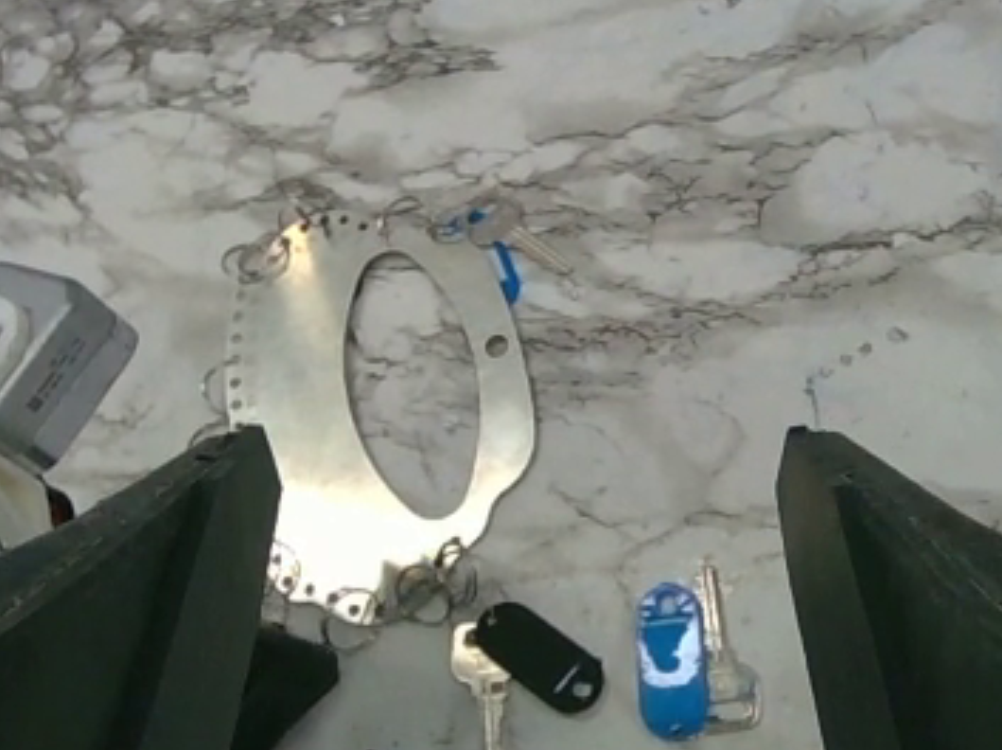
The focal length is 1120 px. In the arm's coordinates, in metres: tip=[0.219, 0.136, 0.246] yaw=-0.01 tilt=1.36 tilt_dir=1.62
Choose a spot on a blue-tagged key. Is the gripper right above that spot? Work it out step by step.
Blue-tagged key: at (674, 643)
Going straight down, the gripper lands at: (748, 713)
Offset right in the picture ~ -0.022 m
Offset up in the picture ~ 0.023 m
Picture right, in the arm's axes = (cos(yaw), sin(yaw)) = (cos(-0.01), sin(-0.01)) = (1.000, -0.010)
Picture up, in the arm's axes = (-sin(yaw), cos(yaw)) = (0.010, 1.000)
Move = offset right * picture right + offset up * picture up = -0.022 * (1.000, -0.010) + 0.023 * (0.010, 1.000) = (-0.022, 0.023) m
Target = tip + move = (0.219, 0.136) + (-0.022, 0.023) = (0.197, 0.159) m
Length of the move = sqrt((-0.022)**2 + 0.023**2) = 0.032 m
Lined up (within 0.02 m)? 0.032 >= 0.02, so no
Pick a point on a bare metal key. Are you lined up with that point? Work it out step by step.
Bare metal key: at (472, 666)
Going straight down, the gripper lands at: (748, 713)
Offset right in the picture ~ -0.092 m
Offset up in the picture ~ 0.020 m
Picture right, in the arm's axes = (cos(yaw), sin(yaw)) = (cos(-0.01), sin(-0.01)) = (1.000, -0.010)
Picture up, in the arm's axes = (-sin(yaw), cos(yaw)) = (0.010, 1.000)
Move = offset right * picture right + offset up * picture up = -0.092 * (1.000, -0.010) + 0.020 * (0.010, 1.000) = (-0.092, 0.021) m
Target = tip + move = (0.219, 0.136) + (-0.092, 0.021) = (0.127, 0.157) m
Length of the move = sqrt((-0.092)**2 + 0.021**2) = 0.094 m
Lined up (within 0.02 m)? 0.094 >= 0.02, so no
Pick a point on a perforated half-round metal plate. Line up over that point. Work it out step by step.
Perforated half-round metal plate: at (350, 535)
Going straight down, the gripper lands at: (748, 713)
Offset right in the picture ~ -0.141 m
Offset up in the picture ~ 0.070 m
Picture right, in the arm's axes = (cos(yaw), sin(yaw)) = (cos(-0.01), sin(-0.01)) = (1.000, -0.010)
Picture up, in the arm's axes = (-sin(yaw), cos(yaw)) = (0.010, 1.000)
Move = offset right * picture right + offset up * picture up = -0.141 * (1.000, -0.010) + 0.070 * (0.010, 1.000) = (-0.140, 0.071) m
Target = tip + move = (0.219, 0.136) + (-0.140, 0.071) = (0.079, 0.207) m
Length of the move = sqrt((-0.140)**2 + 0.071**2) = 0.157 m
Already lined up (within 0.02 m)? 0.157 >= 0.02, so no
